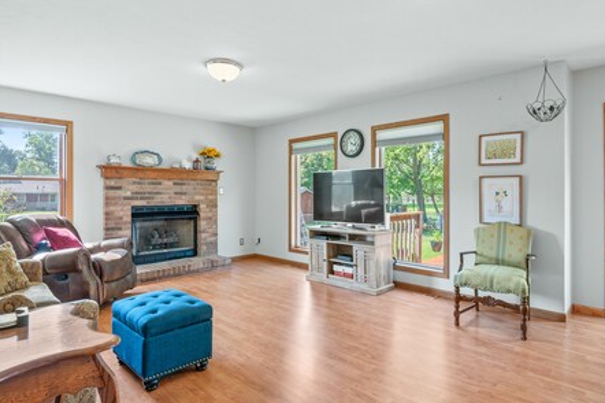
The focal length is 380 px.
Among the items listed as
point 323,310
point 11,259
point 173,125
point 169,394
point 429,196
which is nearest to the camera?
point 169,394

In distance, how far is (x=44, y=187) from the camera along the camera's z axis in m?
5.17

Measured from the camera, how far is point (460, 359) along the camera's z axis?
9.03ft

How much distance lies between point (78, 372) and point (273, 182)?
558 cm

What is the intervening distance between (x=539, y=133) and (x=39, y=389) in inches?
167

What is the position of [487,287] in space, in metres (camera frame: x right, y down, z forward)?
(1.65, 0.76, 3.29)

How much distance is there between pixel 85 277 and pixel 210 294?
1314 mm

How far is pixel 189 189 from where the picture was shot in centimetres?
637

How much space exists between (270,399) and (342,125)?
4.18m

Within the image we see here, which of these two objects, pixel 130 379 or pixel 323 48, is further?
pixel 323 48

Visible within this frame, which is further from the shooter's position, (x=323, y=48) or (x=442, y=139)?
(x=442, y=139)

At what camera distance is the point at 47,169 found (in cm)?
520

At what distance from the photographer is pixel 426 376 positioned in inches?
99.3

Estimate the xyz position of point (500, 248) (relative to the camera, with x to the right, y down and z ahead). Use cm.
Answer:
(199, 47, 372)

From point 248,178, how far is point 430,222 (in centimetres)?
364

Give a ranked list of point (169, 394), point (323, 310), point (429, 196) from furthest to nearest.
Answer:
point (429, 196) → point (323, 310) → point (169, 394)

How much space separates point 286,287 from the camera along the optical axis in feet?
16.3

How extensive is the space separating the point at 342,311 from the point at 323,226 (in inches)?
64.8

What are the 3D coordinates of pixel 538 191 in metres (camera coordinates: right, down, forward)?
(2.37, -0.10, 3.70)

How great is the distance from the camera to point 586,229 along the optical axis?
369 cm

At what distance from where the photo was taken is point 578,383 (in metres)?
2.36

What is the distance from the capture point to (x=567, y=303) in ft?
11.8

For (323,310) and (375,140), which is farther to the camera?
(375,140)
